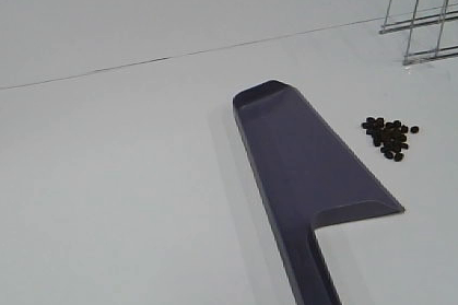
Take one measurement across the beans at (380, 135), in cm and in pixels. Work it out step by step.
Actual span ≈ 4.6 cm
Opposite edges: (364, 129), (408, 145)
Apparent span = √((408 - 364)² + (145 - 129)²) = 47 px
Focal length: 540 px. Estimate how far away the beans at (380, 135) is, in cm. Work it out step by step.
Depth = focal length × actual span / apparent span = 540 × 4.6 / 47 = 52.9 cm
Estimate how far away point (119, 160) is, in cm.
57.1
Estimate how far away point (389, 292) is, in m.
0.427
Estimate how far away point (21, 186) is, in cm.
56.2
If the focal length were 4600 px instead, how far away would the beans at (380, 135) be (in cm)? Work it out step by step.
Depth = focal length × actual span / apparent span = 4600 × 4.6 / 47 = 450.2 cm
